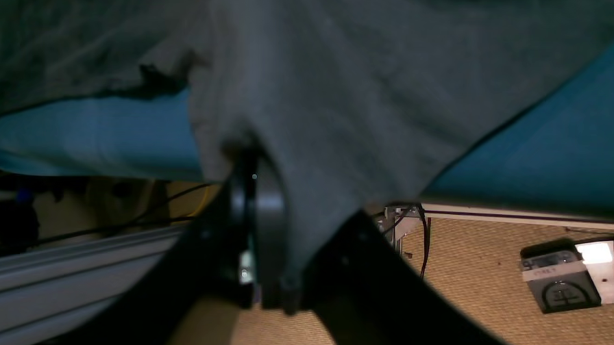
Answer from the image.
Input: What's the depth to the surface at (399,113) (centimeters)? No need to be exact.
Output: 12
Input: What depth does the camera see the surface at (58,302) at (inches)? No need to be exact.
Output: 11
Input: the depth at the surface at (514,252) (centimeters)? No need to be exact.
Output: 78
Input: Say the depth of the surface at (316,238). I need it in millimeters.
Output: 84
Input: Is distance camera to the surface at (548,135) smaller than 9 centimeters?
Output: No.
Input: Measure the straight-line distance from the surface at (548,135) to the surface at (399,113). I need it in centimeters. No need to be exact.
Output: 5
